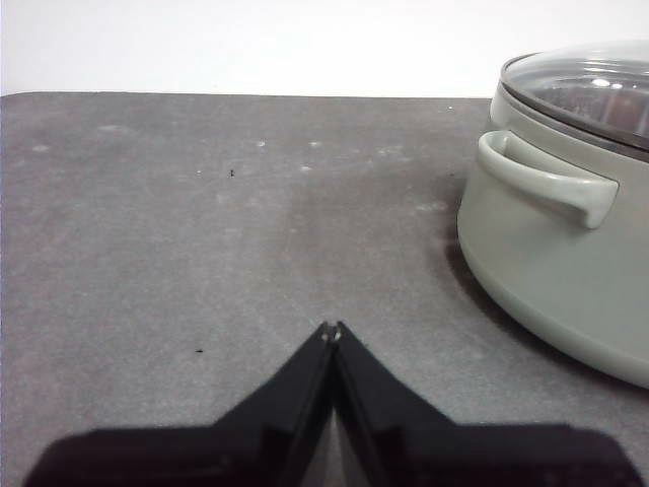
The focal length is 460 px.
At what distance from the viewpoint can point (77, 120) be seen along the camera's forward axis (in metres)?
0.583

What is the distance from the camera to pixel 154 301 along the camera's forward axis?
12.09 inches

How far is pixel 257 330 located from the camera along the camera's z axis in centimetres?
28.9

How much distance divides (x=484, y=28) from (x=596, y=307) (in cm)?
60.2

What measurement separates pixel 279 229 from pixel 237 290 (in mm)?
85

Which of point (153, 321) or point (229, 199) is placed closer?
point (153, 321)

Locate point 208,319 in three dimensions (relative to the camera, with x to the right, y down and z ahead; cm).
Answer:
(-7.9, 4.8, 29.6)

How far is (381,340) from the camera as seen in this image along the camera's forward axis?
0.288m

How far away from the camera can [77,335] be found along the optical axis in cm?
27.9

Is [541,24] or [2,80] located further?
[541,24]

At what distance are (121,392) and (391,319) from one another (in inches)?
6.51

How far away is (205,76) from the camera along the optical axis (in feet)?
2.286

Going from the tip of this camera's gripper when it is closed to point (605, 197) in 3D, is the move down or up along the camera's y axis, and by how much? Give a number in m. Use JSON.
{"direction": "up", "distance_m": 0.048}

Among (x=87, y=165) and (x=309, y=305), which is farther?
(x=87, y=165)

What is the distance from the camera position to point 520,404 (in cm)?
25.3

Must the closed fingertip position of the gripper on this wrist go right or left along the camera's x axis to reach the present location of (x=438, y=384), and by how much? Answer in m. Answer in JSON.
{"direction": "right", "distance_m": 0.061}

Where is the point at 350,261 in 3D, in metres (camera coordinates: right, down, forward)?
(0.014, 0.013, 0.357)

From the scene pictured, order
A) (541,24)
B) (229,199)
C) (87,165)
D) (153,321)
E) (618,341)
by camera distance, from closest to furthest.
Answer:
(618,341)
(153,321)
(229,199)
(87,165)
(541,24)

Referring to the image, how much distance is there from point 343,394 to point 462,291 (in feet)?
0.816

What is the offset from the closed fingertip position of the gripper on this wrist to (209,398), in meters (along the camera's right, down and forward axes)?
(-0.065, 0.055, 0.114)

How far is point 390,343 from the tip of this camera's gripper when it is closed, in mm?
162

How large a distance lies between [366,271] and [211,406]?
0.497 ft

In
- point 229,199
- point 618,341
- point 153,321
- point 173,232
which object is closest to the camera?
point 618,341

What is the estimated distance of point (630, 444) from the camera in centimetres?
23.5

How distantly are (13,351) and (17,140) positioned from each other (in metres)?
0.353

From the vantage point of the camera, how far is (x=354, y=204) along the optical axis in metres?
0.433

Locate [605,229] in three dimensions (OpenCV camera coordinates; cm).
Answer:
(12.9, -0.7, 21.8)
